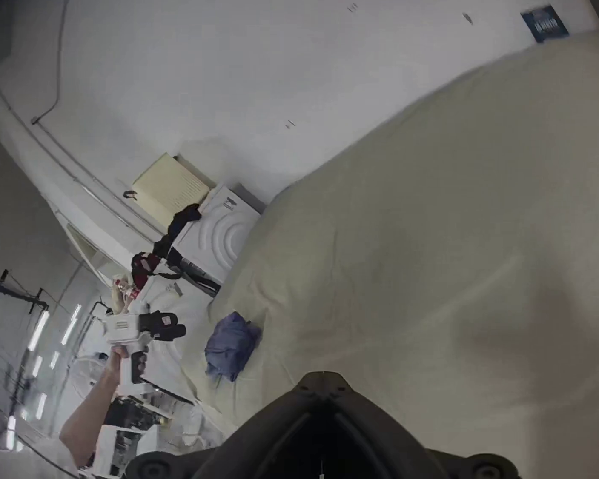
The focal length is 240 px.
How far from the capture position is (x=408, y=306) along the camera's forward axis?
281 mm

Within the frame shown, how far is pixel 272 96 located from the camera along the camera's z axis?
1.100m

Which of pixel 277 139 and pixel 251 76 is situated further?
pixel 277 139

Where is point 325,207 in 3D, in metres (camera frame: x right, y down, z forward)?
(0.077, -0.098, 0.737)

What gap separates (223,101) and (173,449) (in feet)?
7.662

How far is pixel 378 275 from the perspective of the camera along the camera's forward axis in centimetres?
36.2

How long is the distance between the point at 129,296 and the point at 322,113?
139.0 centimetres

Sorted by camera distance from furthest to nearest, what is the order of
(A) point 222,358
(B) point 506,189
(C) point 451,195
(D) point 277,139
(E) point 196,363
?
(D) point 277,139 > (E) point 196,363 > (A) point 222,358 > (C) point 451,195 > (B) point 506,189

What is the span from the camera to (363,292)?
36.4 centimetres

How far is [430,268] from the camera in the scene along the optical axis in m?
0.291

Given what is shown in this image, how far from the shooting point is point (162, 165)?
1499 mm

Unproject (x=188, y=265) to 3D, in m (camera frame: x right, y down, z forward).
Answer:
(-0.622, 0.131, 1.262)

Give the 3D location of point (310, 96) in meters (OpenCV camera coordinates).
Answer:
(0.037, -0.684, 1.034)

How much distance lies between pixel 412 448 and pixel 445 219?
347 mm

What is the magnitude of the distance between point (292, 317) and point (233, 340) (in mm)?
161

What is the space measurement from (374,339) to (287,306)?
265mm

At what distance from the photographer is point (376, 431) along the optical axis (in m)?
0.054

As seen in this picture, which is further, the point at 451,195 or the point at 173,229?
the point at 173,229

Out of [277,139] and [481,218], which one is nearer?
[481,218]

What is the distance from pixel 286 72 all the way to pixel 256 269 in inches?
35.60

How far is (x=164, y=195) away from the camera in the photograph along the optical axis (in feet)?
4.789

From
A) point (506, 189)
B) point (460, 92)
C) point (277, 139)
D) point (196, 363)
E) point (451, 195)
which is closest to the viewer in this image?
point (506, 189)

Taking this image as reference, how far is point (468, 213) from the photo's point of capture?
0.291 metres
